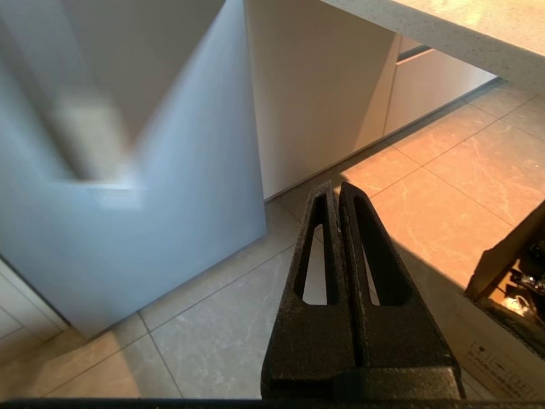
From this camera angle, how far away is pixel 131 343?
106.4 cm

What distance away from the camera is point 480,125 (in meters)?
1.62

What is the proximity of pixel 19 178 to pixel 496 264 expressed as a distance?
3.383 feet

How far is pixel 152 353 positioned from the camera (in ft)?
3.41

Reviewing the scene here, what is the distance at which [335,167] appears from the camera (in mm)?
1476

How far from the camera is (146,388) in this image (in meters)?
0.98

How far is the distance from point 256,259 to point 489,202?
88.9 cm

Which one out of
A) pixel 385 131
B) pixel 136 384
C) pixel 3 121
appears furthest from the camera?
pixel 385 131

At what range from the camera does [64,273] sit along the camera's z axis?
0.88 metres

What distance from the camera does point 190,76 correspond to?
2.531 ft

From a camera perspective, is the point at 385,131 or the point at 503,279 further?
the point at 385,131

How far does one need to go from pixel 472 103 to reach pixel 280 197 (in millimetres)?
1123

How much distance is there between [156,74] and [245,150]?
1.004 feet

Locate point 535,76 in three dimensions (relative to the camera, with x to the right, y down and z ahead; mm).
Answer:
(298, -145, 391)

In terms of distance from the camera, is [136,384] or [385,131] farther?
[385,131]

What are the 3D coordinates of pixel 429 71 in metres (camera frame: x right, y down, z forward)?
(0.612, -0.520, 1.388)

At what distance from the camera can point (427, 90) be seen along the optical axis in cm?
145.9

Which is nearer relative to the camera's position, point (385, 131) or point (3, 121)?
point (3, 121)

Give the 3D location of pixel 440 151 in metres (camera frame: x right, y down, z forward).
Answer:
(0.719, -0.229, 1.519)

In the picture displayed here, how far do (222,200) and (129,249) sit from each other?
0.26 metres

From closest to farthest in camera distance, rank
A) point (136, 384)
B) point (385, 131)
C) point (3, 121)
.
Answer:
point (3, 121)
point (136, 384)
point (385, 131)

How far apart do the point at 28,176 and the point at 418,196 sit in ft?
3.89

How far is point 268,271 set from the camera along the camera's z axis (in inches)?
46.57
